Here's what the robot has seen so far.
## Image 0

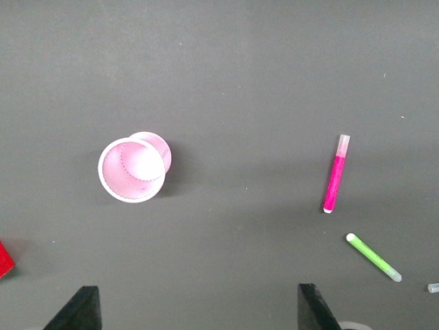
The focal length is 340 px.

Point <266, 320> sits 24.4 inches from the camera.
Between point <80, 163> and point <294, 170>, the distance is 13.8 inches.
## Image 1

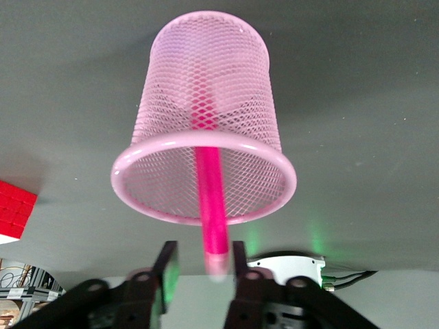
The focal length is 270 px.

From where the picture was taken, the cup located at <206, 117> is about 4.4 inches away.
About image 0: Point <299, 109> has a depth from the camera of 21.2 inches.
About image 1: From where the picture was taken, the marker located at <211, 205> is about 5.1 inches away.
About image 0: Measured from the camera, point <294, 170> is 22.0 inches away.
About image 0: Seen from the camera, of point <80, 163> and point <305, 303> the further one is point <80, 163>.
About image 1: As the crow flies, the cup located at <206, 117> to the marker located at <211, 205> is 1.7 inches.
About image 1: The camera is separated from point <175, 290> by 33.1 inches.
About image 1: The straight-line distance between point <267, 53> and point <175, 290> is 32.8 inches.
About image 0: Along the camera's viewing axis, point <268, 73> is 20.7 inches out.
